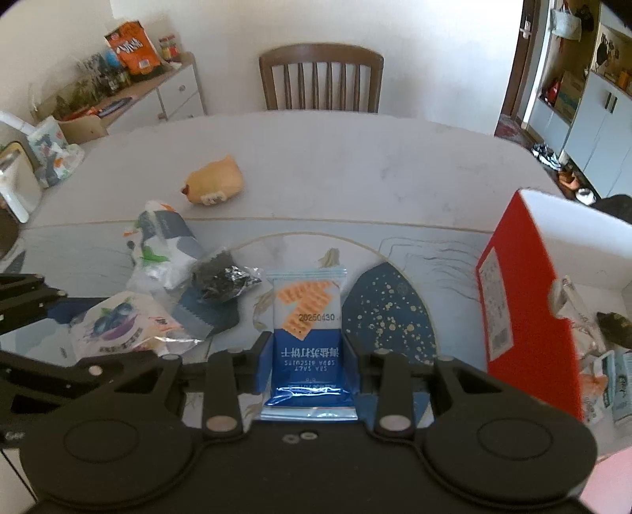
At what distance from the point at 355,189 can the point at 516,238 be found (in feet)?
0.687

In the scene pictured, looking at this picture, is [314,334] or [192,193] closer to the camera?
[314,334]

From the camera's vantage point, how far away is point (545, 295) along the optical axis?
5.90 inches

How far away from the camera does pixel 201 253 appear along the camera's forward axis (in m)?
0.280

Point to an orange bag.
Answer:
(134, 43)

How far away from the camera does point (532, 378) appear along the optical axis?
145 mm

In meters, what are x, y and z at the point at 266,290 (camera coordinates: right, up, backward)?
(-0.042, -0.020, -0.276)

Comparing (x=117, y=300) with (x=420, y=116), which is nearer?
(x=117, y=300)

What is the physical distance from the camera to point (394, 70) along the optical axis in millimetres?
909

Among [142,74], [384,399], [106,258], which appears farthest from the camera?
[142,74]

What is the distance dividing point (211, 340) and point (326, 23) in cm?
110.9

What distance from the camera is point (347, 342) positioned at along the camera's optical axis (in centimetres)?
13.0

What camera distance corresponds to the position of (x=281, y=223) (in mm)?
328

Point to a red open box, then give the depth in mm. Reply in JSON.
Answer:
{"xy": [521, 300], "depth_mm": 180}

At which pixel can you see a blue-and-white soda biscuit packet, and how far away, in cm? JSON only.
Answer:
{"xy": [306, 328], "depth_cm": 14.6}

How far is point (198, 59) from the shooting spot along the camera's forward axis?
0.914 meters

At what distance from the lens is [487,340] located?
227 millimetres

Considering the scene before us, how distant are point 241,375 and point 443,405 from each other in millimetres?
67

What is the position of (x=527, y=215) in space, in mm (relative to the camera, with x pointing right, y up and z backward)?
(168, 42, -179)

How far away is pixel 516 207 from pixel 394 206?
16.1cm
